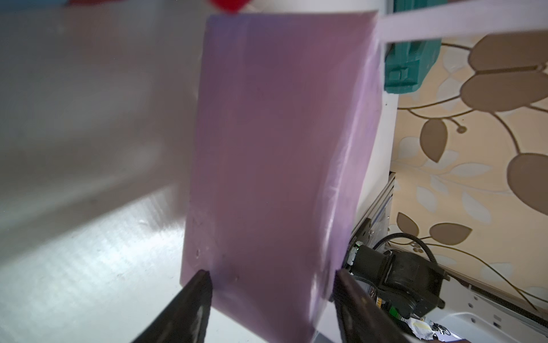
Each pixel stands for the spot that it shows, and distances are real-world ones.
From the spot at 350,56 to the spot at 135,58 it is 109 millimeters.
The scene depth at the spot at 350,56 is 61 millimeters.
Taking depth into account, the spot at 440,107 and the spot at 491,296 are 514 millimeters apart.
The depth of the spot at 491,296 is 529 millimeters.
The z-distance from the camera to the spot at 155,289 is 136 millimeters.
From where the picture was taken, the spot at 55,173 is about 91 millimeters away.
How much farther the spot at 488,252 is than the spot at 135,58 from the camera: 409 millimeters.
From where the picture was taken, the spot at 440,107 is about 468 millimeters away.
